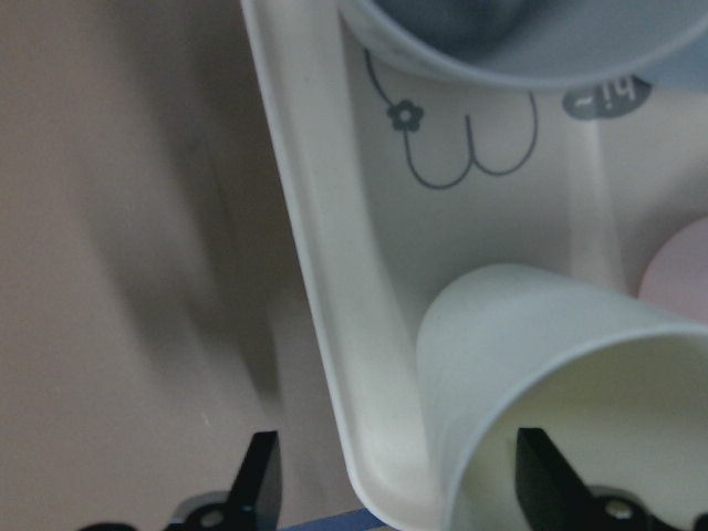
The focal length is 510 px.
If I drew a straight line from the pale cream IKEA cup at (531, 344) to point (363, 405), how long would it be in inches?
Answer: 3.0 inches
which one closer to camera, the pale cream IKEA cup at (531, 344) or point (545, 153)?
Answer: The pale cream IKEA cup at (531, 344)
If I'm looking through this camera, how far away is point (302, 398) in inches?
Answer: 7.0 inches
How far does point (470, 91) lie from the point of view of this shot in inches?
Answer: 6.1 inches
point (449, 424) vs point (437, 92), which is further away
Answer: Point (437, 92)
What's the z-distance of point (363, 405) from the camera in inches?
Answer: 7.0 inches
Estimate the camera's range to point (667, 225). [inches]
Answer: 6.7 inches
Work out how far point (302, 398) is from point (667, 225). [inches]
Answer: 5.4 inches
